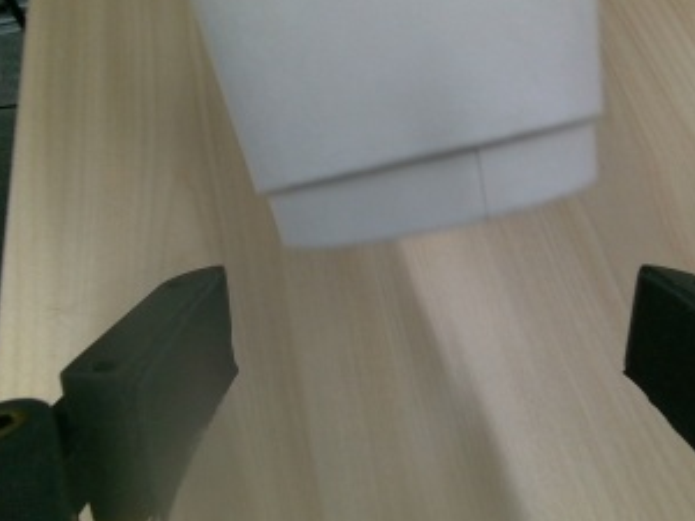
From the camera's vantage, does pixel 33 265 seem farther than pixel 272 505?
Yes

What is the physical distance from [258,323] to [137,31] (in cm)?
17.3

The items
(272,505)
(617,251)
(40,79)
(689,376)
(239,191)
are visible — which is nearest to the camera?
(689,376)

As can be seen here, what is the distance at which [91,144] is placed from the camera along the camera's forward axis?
9.16 inches

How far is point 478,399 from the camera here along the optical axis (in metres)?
0.174

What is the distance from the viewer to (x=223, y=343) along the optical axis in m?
0.091

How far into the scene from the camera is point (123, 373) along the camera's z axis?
63mm

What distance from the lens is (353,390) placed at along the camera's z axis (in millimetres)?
179

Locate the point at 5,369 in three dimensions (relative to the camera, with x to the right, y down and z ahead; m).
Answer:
(-0.123, 0.039, 0.190)

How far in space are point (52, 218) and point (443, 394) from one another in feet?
0.571

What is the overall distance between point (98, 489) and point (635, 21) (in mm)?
287

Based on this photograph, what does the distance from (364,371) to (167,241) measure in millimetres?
96

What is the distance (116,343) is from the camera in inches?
2.79

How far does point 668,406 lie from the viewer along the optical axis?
0.080 meters

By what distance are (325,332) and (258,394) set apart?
32 mm

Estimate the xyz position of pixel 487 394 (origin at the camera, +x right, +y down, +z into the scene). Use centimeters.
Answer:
(4.9, 4.7, 17.4)

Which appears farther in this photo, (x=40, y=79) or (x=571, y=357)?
(x=40, y=79)

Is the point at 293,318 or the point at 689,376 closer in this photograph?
the point at 689,376

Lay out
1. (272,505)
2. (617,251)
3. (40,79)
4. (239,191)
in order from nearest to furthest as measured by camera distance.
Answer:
1. (272,505)
2. (617,251)
3. (239,191)
4. (40,79)

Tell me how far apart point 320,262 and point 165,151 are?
0.090m

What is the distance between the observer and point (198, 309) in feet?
0.266

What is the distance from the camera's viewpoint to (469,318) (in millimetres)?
185

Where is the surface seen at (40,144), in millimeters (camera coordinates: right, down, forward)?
(-137, -52, 235)
